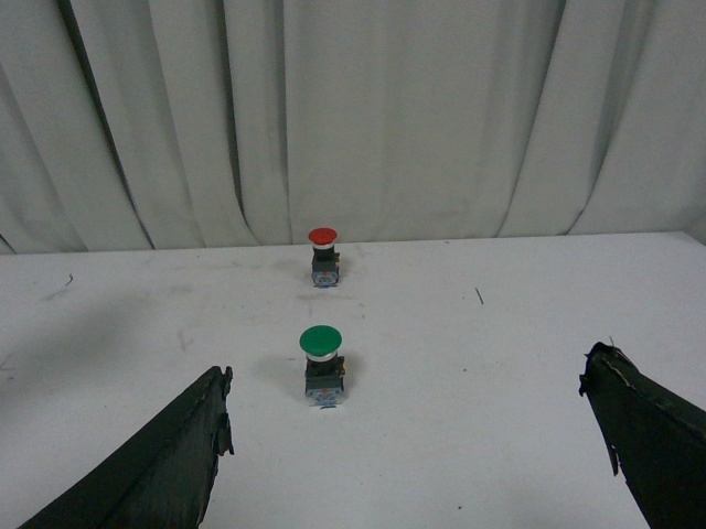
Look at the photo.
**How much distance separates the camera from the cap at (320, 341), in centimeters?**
39.1 centimeters

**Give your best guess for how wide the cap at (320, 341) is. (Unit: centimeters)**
3.5 centimeters

